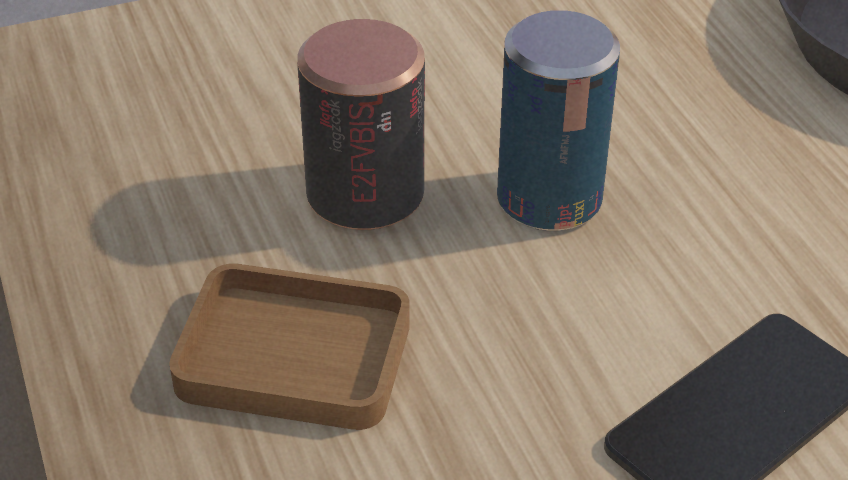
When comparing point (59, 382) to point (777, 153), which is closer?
point (59, 382)

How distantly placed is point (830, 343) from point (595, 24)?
226 millimetres

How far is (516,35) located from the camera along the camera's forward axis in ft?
2.686

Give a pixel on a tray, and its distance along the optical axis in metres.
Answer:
[292, 346], 0.802 metres

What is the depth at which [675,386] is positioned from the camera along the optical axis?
77.4 cm

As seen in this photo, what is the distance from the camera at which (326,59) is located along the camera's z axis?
821 millimetres

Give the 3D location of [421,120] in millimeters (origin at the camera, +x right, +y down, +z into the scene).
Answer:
(-1, -71, 848)

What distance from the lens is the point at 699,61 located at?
1.009 m

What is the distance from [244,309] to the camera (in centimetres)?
82.3

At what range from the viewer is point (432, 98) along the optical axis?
0.976m

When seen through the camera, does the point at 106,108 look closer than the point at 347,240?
No

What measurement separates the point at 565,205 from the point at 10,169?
1.170 feet

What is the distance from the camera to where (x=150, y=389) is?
2.565 feet

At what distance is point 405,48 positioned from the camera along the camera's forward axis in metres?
0.829

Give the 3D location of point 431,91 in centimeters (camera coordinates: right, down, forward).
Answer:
(0.5, -10.2, 98.2)

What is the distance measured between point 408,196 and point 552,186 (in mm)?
88

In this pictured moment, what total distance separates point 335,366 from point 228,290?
8.8 cm
